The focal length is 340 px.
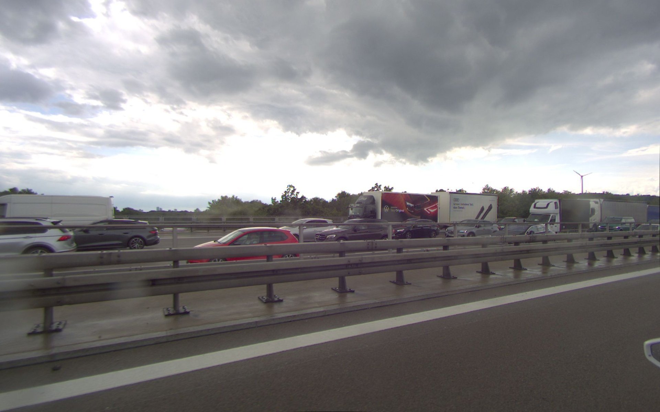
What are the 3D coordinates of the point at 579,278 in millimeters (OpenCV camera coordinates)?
(5437, 1479, 7441)

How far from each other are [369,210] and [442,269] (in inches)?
831

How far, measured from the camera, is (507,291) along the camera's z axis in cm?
615

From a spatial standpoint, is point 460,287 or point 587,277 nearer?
point 460,287

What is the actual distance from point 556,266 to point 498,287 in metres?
3.40

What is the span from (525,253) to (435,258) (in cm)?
324

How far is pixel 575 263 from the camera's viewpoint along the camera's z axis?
899 cm

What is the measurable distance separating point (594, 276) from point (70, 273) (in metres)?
10.9

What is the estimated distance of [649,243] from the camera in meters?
13.5

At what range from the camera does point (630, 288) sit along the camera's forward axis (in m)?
6.72

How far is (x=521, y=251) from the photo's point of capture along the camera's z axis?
27.0 feet

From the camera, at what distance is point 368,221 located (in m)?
8.04

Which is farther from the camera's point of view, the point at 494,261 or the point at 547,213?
the point at 547,213

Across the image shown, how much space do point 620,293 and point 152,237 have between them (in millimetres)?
17698

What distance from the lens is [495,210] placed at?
37.4m

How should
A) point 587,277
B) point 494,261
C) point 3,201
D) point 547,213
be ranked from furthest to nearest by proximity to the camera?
point 547,213 > point 3,201 > point 494,261 > point 587,277

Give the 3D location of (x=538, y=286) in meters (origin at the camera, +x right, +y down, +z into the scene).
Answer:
(3.99, 1.46, 6.58)

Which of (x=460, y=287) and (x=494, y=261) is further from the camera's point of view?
(x=494, y=261)

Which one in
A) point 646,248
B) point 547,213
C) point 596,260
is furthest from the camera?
point 547,213

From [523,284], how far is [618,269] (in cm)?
422

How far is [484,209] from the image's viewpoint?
36528mm

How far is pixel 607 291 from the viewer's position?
6288 mm

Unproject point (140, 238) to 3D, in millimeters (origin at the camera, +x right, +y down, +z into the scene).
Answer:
(-9287, 1413, 16366)
